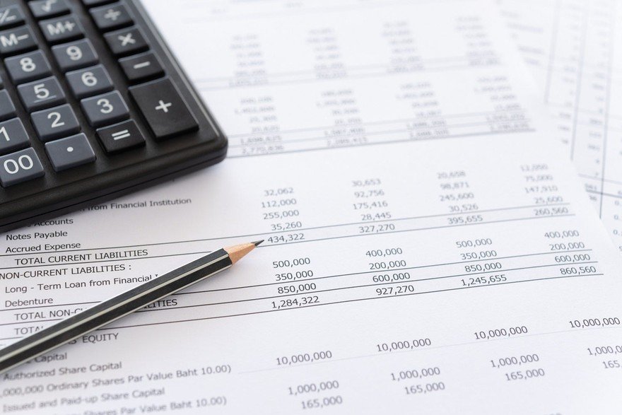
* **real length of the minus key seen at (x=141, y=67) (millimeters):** 15
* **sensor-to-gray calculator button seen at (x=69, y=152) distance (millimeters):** 323
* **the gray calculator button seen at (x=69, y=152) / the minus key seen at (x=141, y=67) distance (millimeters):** 45
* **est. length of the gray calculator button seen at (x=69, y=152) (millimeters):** 15
